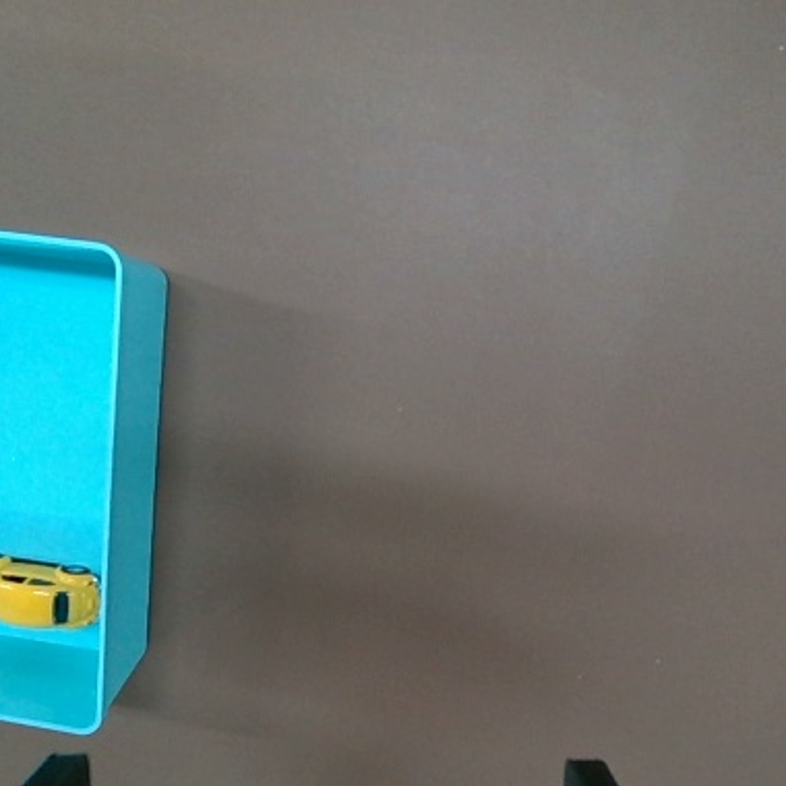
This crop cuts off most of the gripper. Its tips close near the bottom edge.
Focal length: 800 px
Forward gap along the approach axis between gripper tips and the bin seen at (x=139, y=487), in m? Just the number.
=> 0.402
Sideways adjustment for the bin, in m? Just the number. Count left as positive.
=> 0.160
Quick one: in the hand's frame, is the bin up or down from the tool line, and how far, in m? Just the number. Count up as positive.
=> 0.017
